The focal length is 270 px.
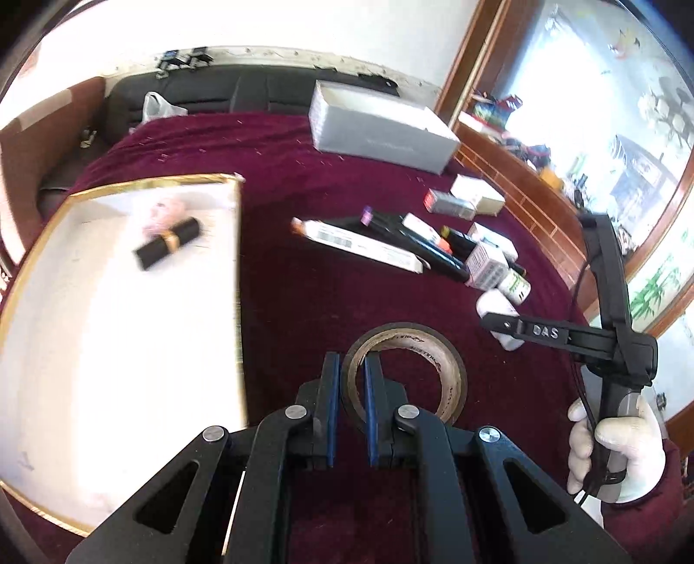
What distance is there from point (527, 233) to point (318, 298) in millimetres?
541

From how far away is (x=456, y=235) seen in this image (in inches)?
12.79

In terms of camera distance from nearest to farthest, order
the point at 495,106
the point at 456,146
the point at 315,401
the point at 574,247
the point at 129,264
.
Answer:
the point at 315,401 < the point at 129,264 < the point at 456,146 < the point at 574,247 < the point at 495,106

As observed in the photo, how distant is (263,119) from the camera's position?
515 millimetres

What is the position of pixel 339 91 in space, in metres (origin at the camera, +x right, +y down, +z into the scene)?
(-0.020, -0.466, 0.481)

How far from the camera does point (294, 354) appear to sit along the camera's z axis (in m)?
0.195

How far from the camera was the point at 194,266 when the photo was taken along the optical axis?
0.215 m

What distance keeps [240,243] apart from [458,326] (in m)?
0.239

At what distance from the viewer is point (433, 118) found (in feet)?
1.700

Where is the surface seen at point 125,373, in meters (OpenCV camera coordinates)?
(-0.162, 0.058, 0.137)

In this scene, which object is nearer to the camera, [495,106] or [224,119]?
[224,119]

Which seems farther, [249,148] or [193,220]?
[249,148]

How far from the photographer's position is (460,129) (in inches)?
46.98

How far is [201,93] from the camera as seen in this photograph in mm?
911

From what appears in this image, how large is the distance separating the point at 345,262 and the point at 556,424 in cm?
30.5

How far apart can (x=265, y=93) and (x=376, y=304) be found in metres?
1.404

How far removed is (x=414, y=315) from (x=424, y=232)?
0.117 meters

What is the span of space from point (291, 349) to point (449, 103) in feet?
6.025

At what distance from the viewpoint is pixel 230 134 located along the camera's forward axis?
42.7 centimetres

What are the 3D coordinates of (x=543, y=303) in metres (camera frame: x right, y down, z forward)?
(0.312, 0.014, 0.342)

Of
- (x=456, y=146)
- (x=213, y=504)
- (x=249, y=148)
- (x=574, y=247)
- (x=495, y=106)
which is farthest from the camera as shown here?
(x=495, y=106)

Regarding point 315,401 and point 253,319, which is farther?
point 253,319

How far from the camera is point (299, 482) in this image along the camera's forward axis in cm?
13.6
